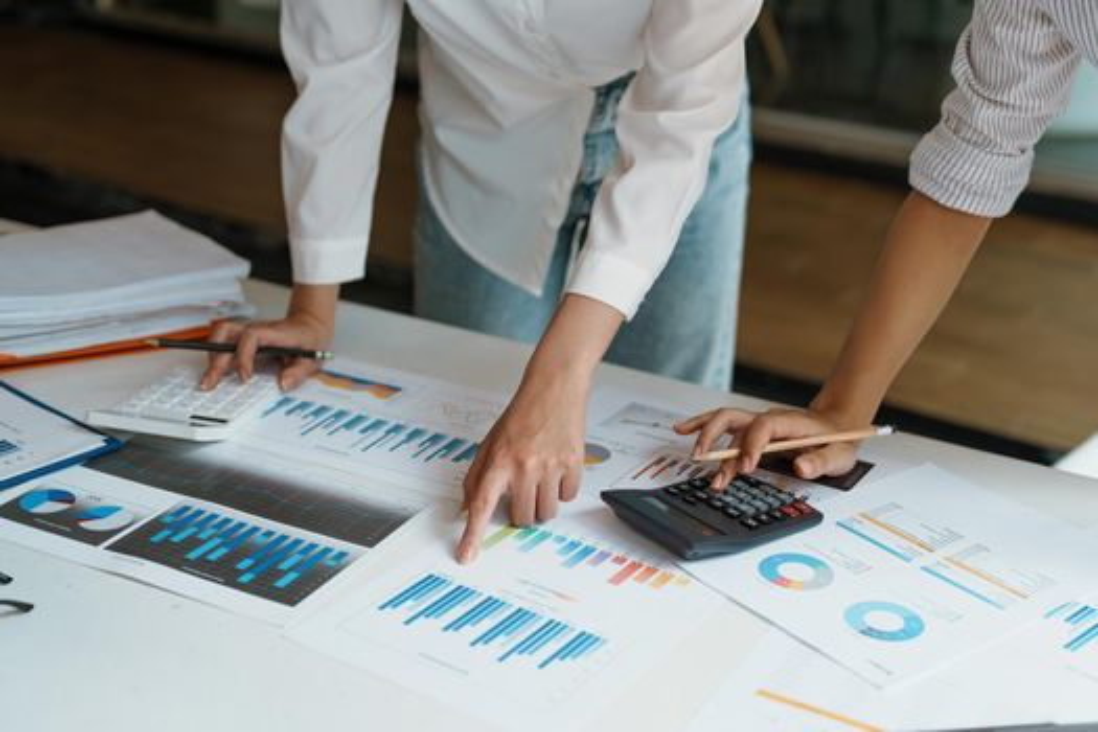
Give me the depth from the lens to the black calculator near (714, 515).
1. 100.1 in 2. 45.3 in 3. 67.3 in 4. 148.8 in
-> 3
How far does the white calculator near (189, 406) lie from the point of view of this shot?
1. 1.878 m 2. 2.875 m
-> 1
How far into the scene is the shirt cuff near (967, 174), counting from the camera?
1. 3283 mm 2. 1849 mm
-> 2
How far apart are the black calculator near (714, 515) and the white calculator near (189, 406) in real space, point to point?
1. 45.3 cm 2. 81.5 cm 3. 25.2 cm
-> 1
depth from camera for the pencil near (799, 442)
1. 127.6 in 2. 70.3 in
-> 2
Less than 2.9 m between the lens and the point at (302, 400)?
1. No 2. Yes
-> 2
